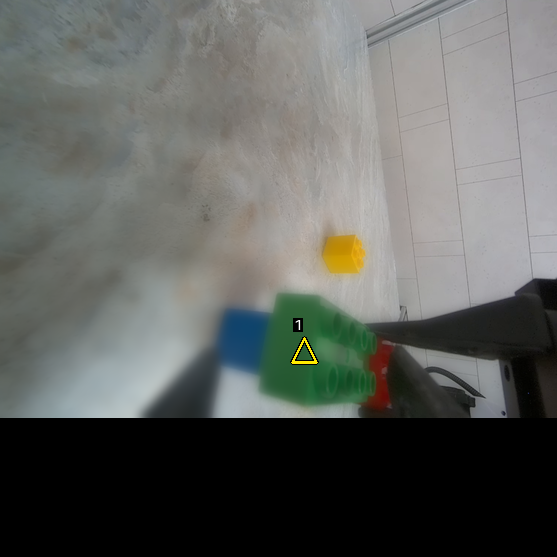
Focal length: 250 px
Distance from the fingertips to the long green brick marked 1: 1.9 centimeters.
